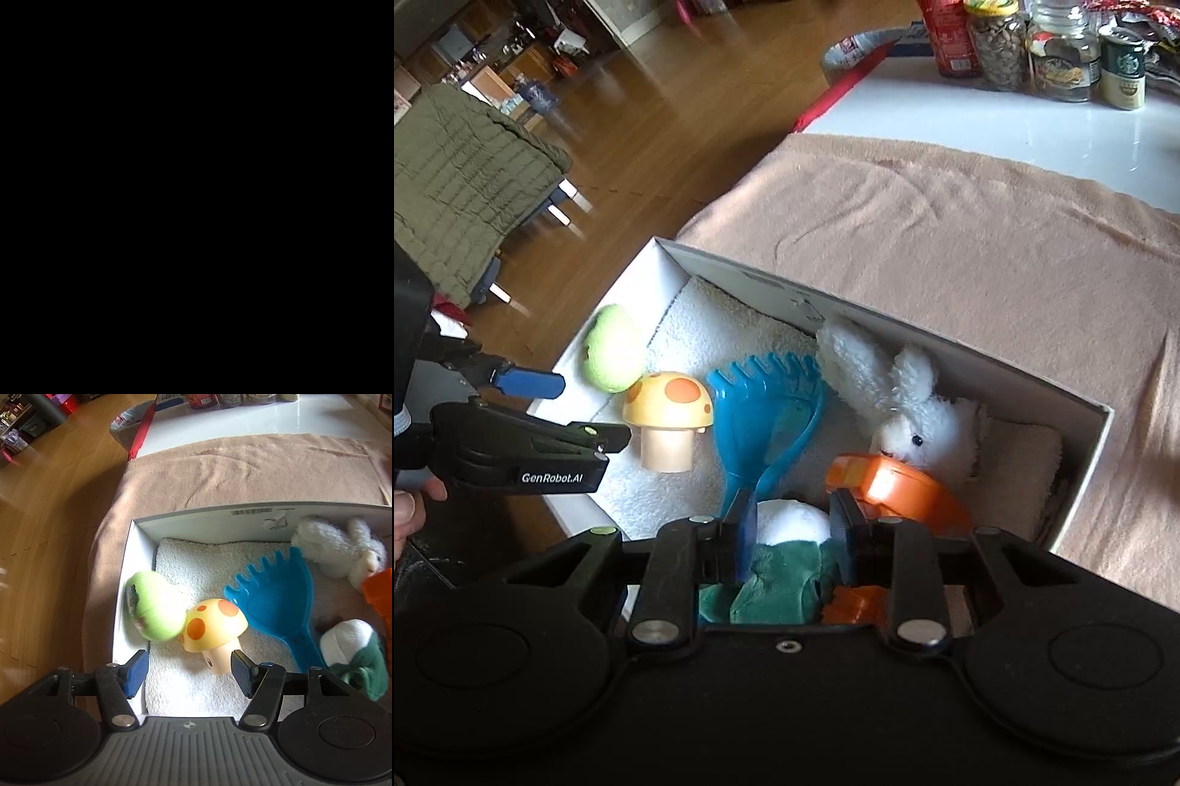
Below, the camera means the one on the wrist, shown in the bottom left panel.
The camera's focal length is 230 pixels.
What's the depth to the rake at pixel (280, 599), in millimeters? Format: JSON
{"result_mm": 222}

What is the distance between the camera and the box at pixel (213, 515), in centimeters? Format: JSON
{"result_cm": 20.4}

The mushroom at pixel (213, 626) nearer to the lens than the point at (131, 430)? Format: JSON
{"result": true}

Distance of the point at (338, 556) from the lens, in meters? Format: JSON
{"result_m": 0.185}

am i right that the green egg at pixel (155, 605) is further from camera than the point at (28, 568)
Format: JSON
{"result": false}

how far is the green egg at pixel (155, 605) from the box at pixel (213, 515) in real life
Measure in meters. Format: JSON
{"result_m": 0.100}

